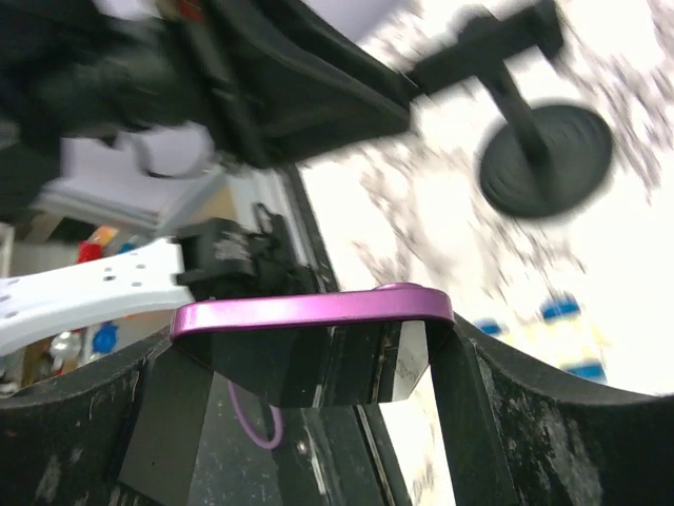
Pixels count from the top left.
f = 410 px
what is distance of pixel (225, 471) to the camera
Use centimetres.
51.0 centimetres
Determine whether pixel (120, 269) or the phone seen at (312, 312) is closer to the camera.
the phone seen at (312, 312)
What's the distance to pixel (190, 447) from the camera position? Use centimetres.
11.7 centimetres
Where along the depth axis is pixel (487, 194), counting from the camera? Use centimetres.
38.5 centimetres
